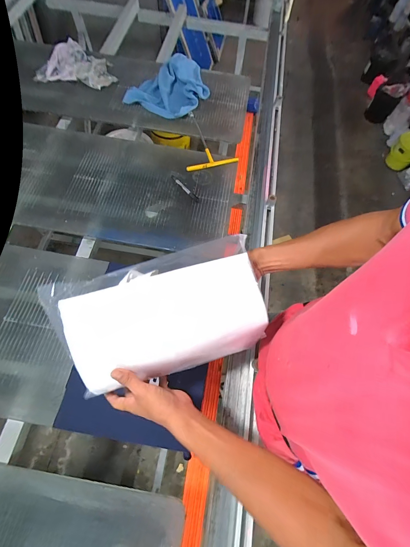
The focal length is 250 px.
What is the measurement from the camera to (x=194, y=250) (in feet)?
1.55

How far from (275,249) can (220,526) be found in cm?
55.1

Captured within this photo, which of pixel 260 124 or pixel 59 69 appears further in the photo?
pixel 59 69

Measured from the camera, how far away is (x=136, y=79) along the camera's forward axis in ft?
3.48

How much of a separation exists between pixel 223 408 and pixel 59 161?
2.966 ft

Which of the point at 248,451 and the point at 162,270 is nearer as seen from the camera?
the point at 248,451

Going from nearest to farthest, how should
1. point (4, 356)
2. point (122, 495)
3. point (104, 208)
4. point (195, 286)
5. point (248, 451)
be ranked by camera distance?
point (248, 451)
point (195, 286)
point (122, 495)
point (4, 356)
point (104, 208)

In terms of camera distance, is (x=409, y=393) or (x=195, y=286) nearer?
(x=409, y=393)

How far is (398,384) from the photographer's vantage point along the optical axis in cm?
19.4

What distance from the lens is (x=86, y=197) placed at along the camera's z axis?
785mm

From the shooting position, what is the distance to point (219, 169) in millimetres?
832

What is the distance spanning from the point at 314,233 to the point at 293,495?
394 millimetres

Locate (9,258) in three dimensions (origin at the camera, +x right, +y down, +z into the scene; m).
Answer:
(-0.535, -0.041, 0.682)

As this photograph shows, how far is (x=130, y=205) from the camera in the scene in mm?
781

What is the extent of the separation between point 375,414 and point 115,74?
1.36 m

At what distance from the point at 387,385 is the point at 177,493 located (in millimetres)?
1237

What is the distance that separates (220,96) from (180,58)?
0.24m

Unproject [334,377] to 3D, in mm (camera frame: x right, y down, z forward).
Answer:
(138, 111, 267)

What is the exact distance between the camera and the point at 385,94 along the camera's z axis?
1705 mm

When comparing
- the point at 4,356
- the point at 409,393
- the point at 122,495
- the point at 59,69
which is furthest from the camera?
the point at 59,69

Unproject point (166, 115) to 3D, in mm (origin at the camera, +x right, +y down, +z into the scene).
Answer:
(-146, -601, 954)

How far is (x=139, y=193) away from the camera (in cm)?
79.8

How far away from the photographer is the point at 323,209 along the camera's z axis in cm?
164.2
